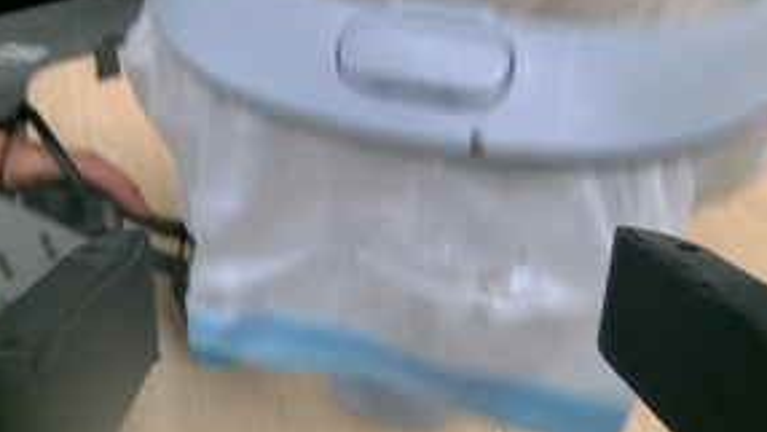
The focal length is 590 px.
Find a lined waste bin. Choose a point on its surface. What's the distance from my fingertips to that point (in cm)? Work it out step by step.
Where the fingertips would meet: at (372, 256), depth ≈ 11.2 cm
Lined waste bin: at (484, 73), depth ≈ 13.2 cm
Ahead = object depth − fingertip depth = 13.2 − 11.2 = 2.0 cm
Right of the fingertips ≈ 2.7 cm
Down from the fingertips ≈ -4.0 cm
Straight-line distance = √(ahead² + right² + down²) = √(2.0² + 2.7² + (-4.0)²) = 5.2 cm
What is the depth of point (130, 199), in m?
0.32
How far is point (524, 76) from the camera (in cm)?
13.1
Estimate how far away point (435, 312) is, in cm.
15.9
